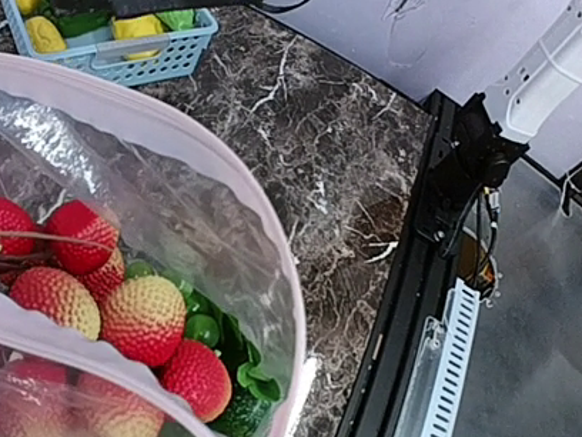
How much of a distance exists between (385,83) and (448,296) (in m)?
0.356

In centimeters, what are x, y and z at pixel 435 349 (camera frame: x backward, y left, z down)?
(-50.2, -15.9, 13.8)

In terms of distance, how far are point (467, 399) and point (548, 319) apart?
21.0 cm

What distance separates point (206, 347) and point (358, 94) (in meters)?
0.539

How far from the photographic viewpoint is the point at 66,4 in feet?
0.725

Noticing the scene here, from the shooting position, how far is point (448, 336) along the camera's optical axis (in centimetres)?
51.9

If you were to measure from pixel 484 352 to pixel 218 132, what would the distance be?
1.301 ft

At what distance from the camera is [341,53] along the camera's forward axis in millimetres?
788

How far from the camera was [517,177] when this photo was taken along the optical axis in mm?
735

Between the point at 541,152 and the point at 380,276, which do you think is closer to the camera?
the point at 380,276

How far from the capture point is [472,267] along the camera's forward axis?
59.0cm

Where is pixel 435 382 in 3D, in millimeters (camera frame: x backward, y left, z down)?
(-482, -155, 169)

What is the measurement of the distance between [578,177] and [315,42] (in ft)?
1.652

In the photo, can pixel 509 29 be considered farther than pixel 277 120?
Yes

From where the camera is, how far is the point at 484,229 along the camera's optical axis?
624mm

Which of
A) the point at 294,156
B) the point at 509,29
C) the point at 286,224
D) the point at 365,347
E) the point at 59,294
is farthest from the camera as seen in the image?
the point at 509,29

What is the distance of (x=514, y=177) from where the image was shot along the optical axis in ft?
2.399

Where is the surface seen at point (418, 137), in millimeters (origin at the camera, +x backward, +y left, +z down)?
(-679, -183, -115)

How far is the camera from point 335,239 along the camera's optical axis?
0.525 metres

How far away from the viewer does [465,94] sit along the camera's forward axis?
76.1cm

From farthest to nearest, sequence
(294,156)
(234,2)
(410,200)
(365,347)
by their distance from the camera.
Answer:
(410,200)
(294,156)
(365,347)
(234,2)

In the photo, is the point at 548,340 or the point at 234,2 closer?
the point at 234,2

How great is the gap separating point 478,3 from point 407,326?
0.478 meters
